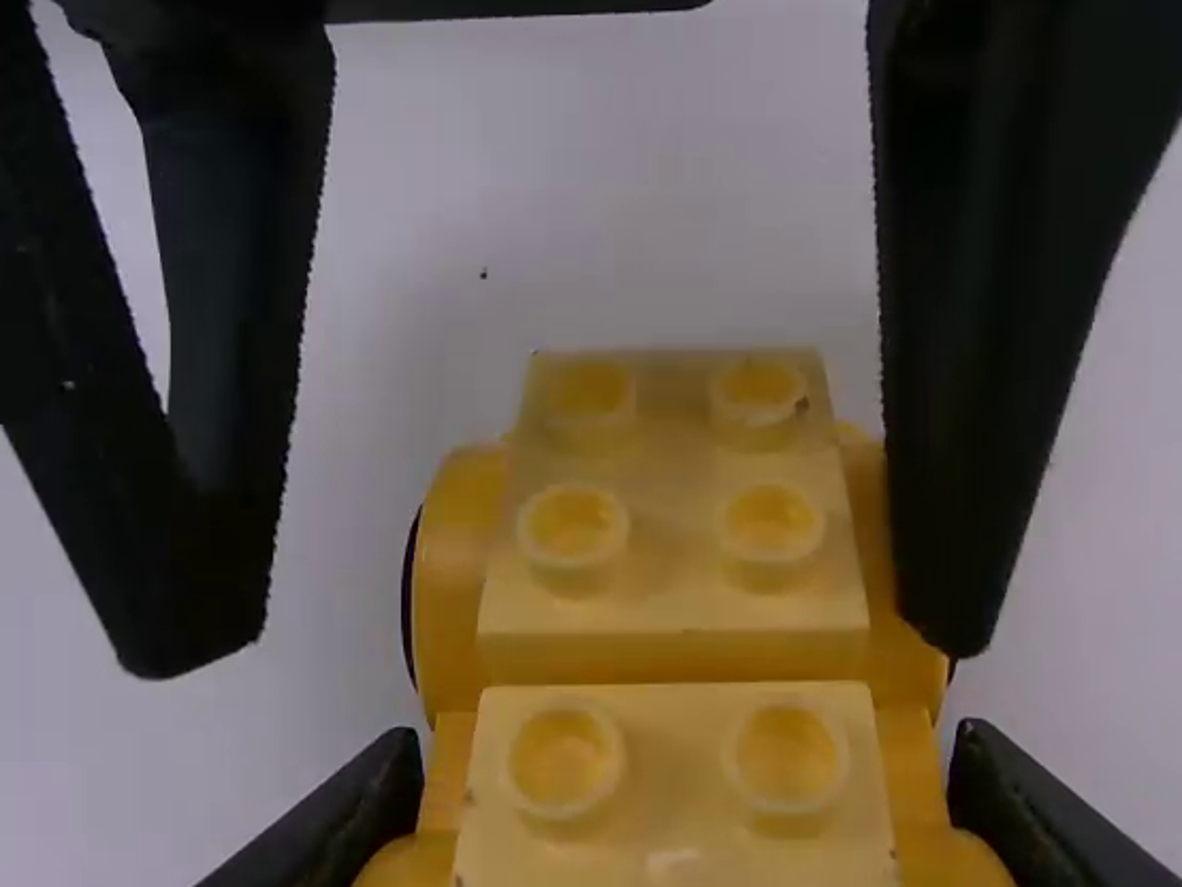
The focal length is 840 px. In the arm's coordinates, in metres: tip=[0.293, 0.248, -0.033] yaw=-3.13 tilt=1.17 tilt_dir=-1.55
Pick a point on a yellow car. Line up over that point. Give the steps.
Yellow car: at (675, 585)
Spot straight below the gripper: (691, 774)
Gap right in the picture ≈ 0.000 m
Gap up in the picture ≈ 0.004 m
Picture right, in the arm's axes = (cos(yaw), sin(yaw)) = (cos(-3.13), sin(-3.13)) = (-1.000, -0.012)
Picture up, in the arm's axes = (-sin(yaw), cos(yaw)) = (0.012, -1.000)
Move = gap right · picture right + gap up · picture up = 0.000 · (-1.000, -0.012) + 0.004 · (0.012, -1.000) = (0.000, -0.004) m
Target = tip + move = (0.293, 0.248) + (0.000, -0.004) = (0.293, 0.244) m
Length of the move = √(0.000² + (-0.004)²) = 0.004 m
Lined up before the move (within 0.02 m)? 0.004 < 0.02, so yes
